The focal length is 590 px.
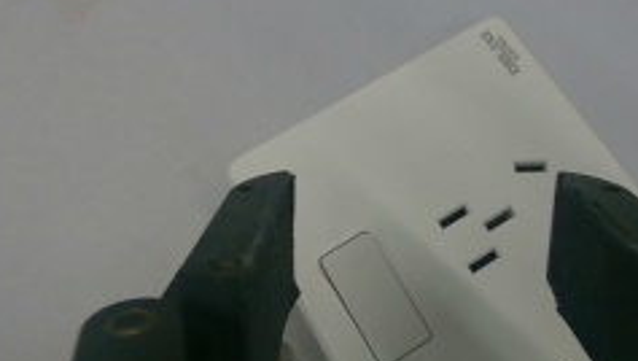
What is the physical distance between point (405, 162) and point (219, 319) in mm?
82

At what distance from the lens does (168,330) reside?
0.232ft

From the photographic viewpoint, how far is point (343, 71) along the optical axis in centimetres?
18.3

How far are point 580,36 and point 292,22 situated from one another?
92 millimetres

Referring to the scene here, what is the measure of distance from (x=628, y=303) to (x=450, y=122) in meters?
0.079

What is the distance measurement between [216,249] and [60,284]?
0.110m

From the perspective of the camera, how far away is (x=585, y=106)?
6.69 inches

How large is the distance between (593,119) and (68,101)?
161mm

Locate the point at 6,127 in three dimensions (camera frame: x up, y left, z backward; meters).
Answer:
(0.016, 0.096, -0.189)

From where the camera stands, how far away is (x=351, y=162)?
0.148m

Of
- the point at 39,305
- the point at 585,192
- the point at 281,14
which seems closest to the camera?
the point at 585,192

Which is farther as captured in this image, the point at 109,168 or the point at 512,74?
the point at 109,168

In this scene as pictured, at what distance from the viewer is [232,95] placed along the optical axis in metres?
0.184

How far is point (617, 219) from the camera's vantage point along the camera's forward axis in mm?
82

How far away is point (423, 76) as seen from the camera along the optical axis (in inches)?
6.04

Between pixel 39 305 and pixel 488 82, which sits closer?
pixel 488 82

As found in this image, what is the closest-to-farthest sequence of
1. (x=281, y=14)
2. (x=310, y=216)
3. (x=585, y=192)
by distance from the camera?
(x=585, y=192) < (x=310, y=216) < (x=281, y=14)

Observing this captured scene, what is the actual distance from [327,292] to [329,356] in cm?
1.5

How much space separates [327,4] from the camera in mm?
191

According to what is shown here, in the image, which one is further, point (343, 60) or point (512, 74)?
point (343, 60)

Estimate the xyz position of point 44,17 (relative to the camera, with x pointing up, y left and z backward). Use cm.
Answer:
(5.4, 9.0, -20.1)

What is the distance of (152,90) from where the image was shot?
188mm

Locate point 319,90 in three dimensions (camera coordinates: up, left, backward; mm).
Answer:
(28, -1, -182)
